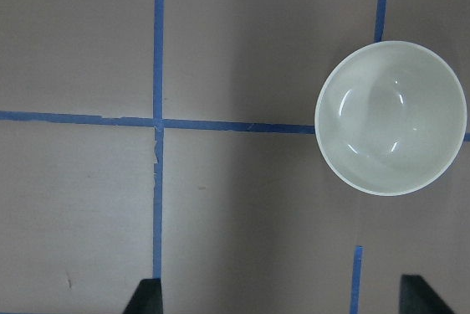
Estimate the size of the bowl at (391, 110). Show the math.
Actual size ≈ 15.9 cm
Edges: (390, 41), (390, 195)
Size in the image = 195 - 41 = 154 px
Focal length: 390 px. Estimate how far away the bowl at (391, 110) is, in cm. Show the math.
Depth = focal length * actual size / size in the image = 390 * 15.9 / 154 = 40.3 cm
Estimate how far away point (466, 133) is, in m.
0.46
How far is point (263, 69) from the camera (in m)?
0.44
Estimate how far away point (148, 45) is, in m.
0.43
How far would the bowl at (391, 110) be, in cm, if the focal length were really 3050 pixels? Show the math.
Depth = focal length * actual size / size in the image = 3050 * 15.9 / 154 = 314.9 cm
